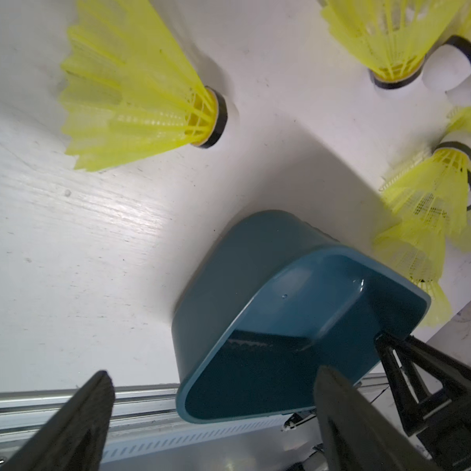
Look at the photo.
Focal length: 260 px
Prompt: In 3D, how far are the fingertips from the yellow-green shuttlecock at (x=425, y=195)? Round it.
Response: approximately 0.22m

